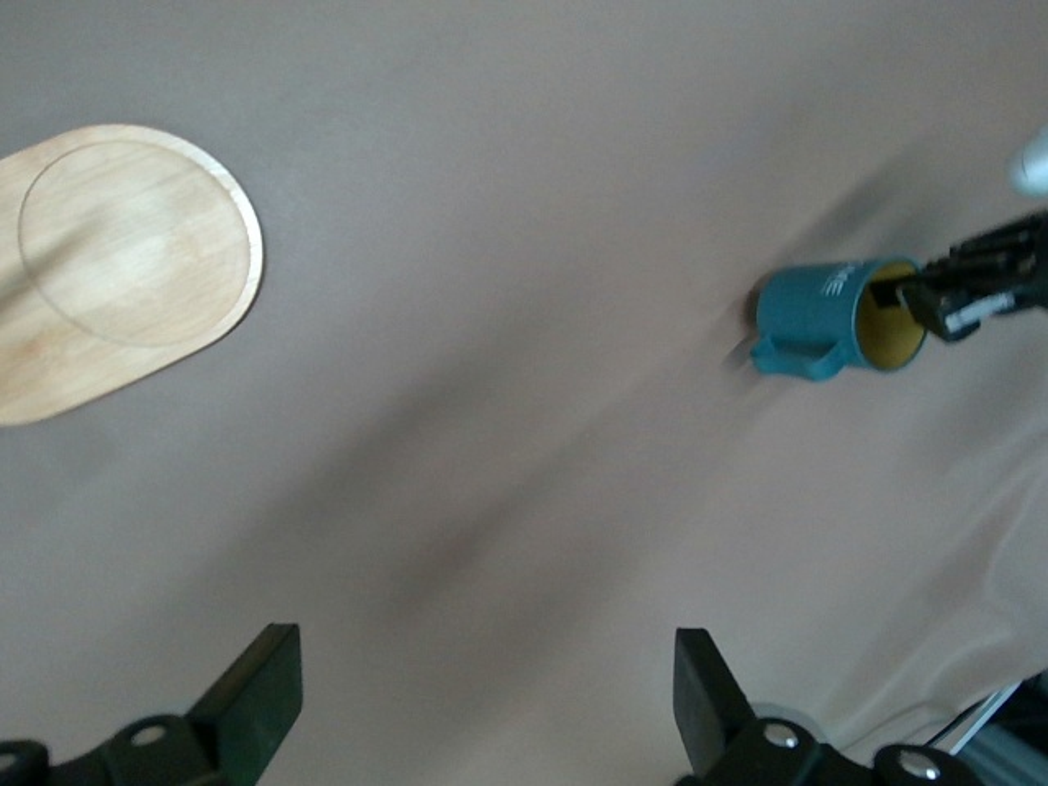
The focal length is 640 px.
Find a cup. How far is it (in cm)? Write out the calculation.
Pixel: (821, 318)
Edges: (829, 264), (841, 368)
Apparent span = sqrt((841 - 829)^2 + (368 - 264)^2) = 105 px
Actual span: about 7.7 cm
Depth = focal length * actual span / apparent span = 640 * 7.7 / 105 = 46.9 cm
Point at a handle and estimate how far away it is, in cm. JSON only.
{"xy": [821, 364], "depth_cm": 45.5}
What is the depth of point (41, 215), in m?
0.359
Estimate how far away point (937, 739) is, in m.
0.706
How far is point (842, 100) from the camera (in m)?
0.529
